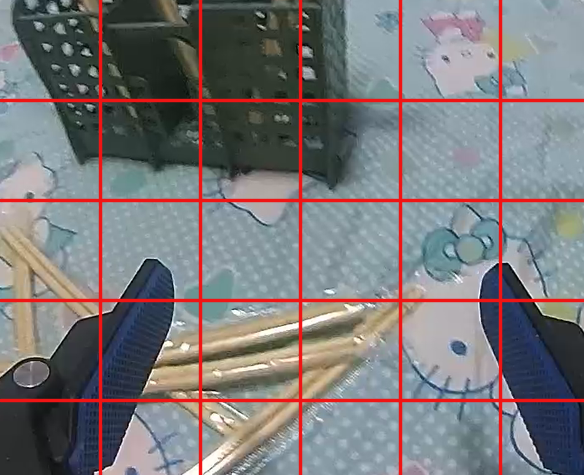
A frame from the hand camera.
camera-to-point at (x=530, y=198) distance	25 centimeters
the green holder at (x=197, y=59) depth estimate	23 centimeters
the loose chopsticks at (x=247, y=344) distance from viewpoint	22 centimeters
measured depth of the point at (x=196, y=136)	29 centimeters
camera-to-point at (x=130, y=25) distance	23 centimeters
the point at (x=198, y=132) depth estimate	28 centimeters
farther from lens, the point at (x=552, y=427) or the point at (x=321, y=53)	the point at (x=321, y=53)
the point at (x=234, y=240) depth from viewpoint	26 centimeters
